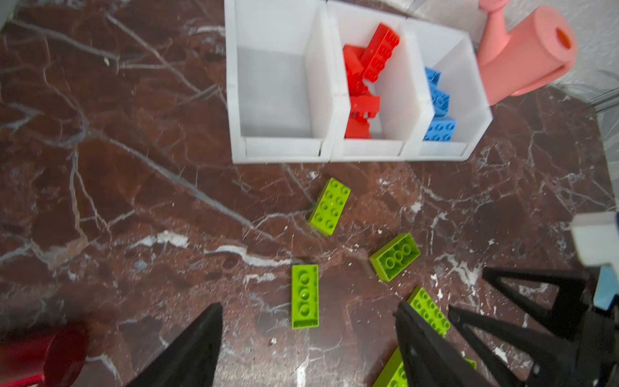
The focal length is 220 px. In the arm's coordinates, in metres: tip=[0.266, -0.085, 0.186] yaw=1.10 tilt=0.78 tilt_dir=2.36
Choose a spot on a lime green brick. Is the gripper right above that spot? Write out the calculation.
Lime green brick: pixel (336, 192)
Where the gripper would land: (262, 278)
Gap right in the picture ≈ 0.088 m
Gap up in the picture ≈ 0.099 m
Picture right, in the arm's axes = (cos(yaw), sin(yaw)) = (cos(1.10), sin(1.10)) = (0.454, 0.891)
Picture up, in the arm's axes = (-sin(yaw), cos(yaw)) = (-0.891, 0.454)
Move = gap right × picture right + gap up × picture up = 0.088 × (0.454, 0.891) + 0.099 × (-0.891, 0.454) = (-0.048, 0.123) m
Target = tip + move = (0.266, -0.085) + (-0.048, 0.123) = (0.218, 0.038) m
Length of the move = √((-0.048)² + 0.123²) = 0.132 m
Lined up (within 0.02 m)? 0.132 ≥ 0.02, so no
